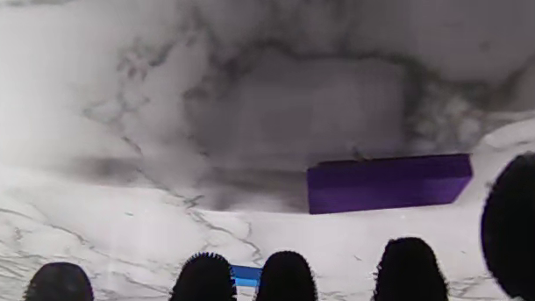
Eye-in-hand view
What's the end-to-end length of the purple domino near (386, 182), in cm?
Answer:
Best guess, 4 cm.
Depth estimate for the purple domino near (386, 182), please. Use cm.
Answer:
That's 13 cm.
